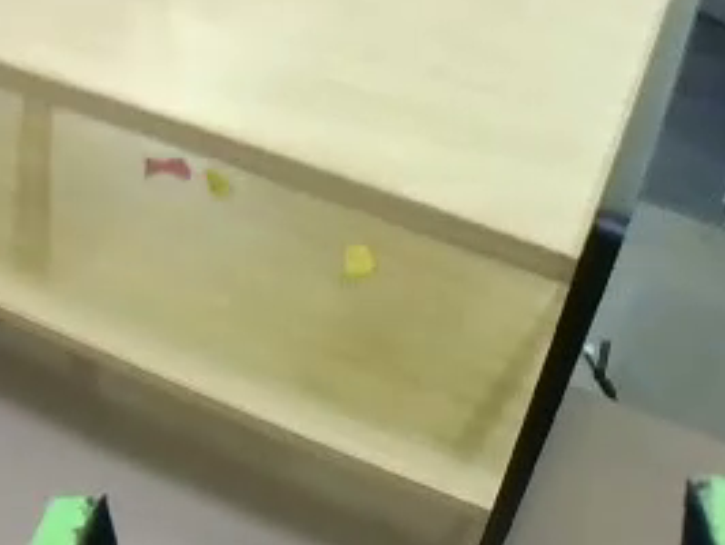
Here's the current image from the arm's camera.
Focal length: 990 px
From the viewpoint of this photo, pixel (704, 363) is 170.8 cm away.
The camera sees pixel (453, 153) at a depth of 31.9 cm.
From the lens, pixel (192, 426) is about 63.7 cm away.
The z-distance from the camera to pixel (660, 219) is 189.3 cm.
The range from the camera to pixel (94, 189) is 55.0 cm.
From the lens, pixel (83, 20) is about 35.8 cm away.
